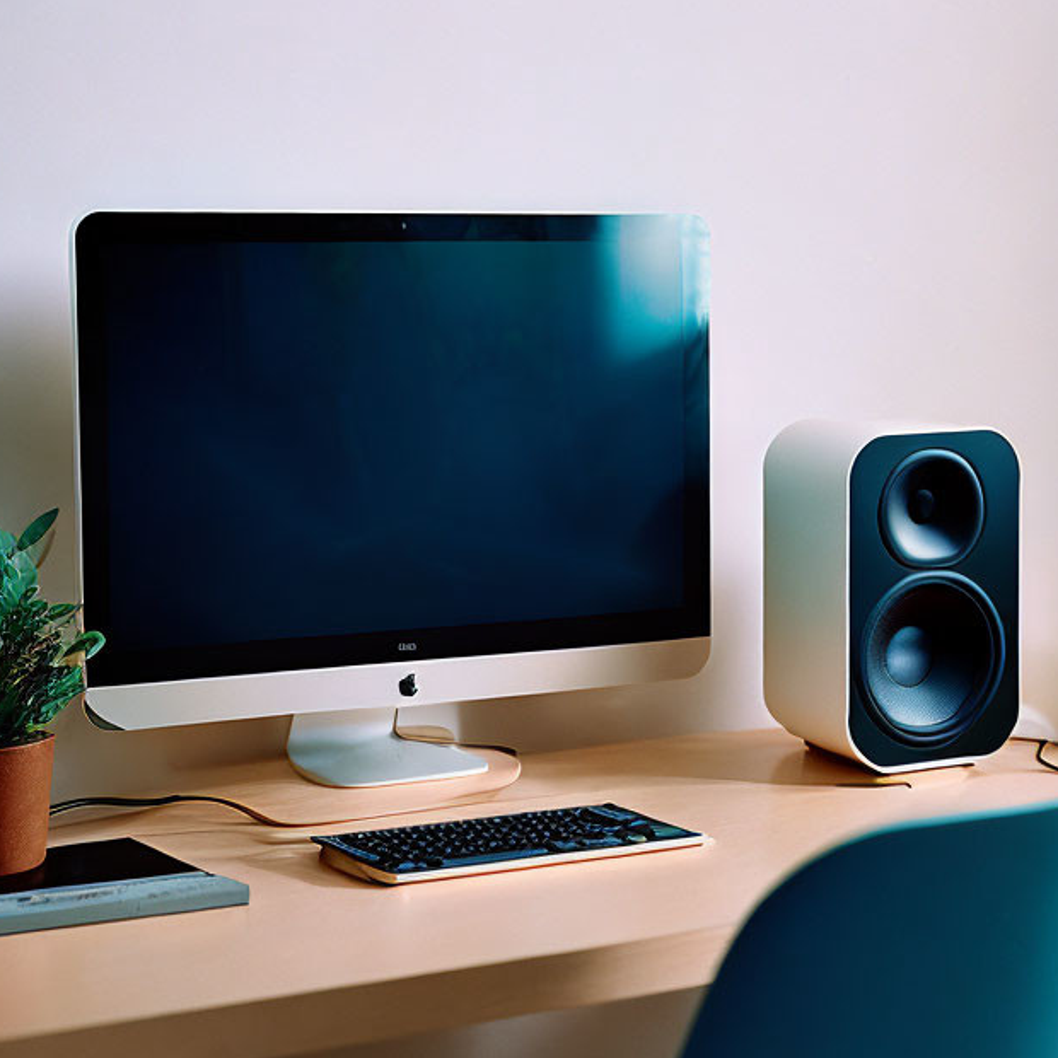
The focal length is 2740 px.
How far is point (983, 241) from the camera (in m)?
2.453
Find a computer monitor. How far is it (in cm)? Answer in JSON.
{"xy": [386, 468], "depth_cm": 206.2}
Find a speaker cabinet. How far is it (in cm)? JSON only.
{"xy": [893, 592], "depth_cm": 215.1}
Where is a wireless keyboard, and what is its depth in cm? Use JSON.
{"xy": [500, 842], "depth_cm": 192.4}
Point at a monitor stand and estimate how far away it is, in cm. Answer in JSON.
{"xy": [369, 751], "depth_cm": 214.1}
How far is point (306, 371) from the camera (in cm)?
202.5
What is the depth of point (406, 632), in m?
2.092
